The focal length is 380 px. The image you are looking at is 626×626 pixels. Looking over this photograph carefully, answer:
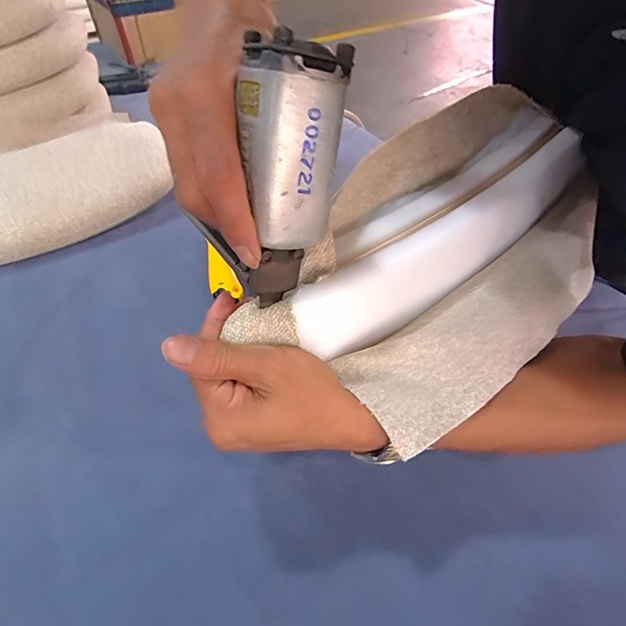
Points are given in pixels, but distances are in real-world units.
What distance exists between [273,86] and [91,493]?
35.8 centimetres

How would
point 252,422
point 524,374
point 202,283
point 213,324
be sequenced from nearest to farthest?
point 252,422
point 213,324
point 524,374
point 202,283

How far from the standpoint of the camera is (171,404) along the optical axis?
39.4 centimetres

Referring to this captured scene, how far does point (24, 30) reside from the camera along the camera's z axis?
519 millimetres

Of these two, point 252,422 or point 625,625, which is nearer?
point 252,422

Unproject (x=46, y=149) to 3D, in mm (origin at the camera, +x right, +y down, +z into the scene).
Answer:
(-393, -241, 556)

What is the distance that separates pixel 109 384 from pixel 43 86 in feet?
1.59

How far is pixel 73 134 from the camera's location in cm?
57.5

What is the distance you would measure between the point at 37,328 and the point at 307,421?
402 mm

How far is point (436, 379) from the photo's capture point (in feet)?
0.82

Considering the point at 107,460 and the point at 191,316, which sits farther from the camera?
the point at 191,316

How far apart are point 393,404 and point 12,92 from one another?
2.287 feet

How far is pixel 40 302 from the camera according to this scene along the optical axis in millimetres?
475

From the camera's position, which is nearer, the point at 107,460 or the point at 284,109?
the point at 284,109

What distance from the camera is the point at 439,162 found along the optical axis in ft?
1.00

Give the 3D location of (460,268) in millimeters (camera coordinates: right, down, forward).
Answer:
(114, -34, 291)

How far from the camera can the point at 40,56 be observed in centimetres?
54.5

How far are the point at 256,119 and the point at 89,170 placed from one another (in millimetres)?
473

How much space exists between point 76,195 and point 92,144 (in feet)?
0.36

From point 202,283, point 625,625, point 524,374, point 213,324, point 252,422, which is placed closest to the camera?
point 252,422

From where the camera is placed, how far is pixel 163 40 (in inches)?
35.38

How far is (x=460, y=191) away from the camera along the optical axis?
0.945 ft

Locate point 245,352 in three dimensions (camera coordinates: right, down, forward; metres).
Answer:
(-0.039, 0.023, 0.219)
